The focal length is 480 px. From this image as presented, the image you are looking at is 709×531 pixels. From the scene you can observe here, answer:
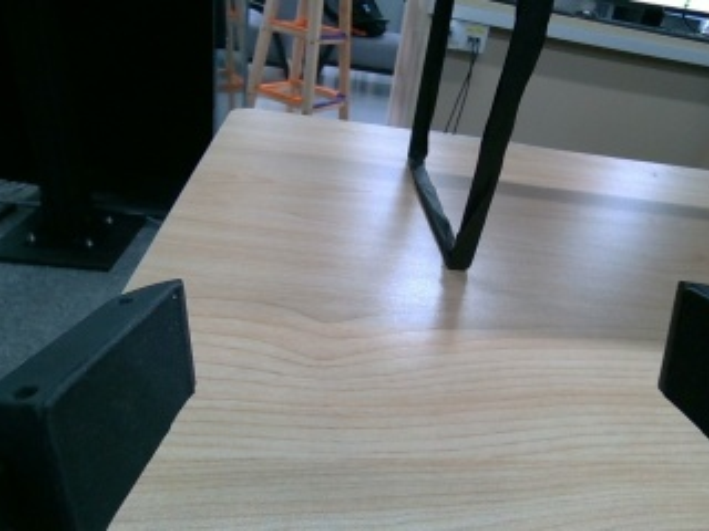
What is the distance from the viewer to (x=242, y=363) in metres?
0.19

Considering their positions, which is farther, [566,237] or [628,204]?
[628,204]

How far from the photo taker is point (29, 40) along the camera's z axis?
1.05m

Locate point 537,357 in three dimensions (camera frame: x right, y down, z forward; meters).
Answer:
(0.083, 0.042, 0.213)

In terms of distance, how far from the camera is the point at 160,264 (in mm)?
238

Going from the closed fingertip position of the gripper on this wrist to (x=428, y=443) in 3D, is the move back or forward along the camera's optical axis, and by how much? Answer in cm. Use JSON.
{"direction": "forward", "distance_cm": 5.2}

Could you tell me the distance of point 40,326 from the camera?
105.2 cm

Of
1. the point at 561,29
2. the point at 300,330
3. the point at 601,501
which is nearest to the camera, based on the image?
the point at 601,501

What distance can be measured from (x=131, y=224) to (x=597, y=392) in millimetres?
1441

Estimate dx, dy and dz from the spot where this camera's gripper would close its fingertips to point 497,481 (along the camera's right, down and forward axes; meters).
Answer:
(0.031, 0.063, 0.042)

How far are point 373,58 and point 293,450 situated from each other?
11.798ft

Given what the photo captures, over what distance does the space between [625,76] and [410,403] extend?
5.766 feet

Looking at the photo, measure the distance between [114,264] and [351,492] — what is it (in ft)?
4.16

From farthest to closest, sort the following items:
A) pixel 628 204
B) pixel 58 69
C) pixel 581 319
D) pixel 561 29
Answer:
pixel 561 29 → pixel 58 69 → pixel 628 204 → pixel 581 319

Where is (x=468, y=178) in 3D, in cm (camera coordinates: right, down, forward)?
(9.9, -7.6, 41.2)

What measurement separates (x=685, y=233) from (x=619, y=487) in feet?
0.96

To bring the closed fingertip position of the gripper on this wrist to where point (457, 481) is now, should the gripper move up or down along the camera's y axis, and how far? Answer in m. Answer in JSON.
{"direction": "down", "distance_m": 0.062}

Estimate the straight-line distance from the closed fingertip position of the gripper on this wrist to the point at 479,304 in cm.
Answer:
14.1

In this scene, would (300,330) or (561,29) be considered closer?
(300,330)

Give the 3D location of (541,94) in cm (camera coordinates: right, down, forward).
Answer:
(62.4, -57.2, 156.7)

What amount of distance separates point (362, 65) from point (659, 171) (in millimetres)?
3226

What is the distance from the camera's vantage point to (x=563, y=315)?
246 mm

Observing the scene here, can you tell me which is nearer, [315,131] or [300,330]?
[300,330]

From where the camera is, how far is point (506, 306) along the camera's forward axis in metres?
0.25

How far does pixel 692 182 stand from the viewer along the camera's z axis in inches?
19.53

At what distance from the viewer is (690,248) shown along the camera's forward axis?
34.6 cm

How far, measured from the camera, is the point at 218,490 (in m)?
0.14
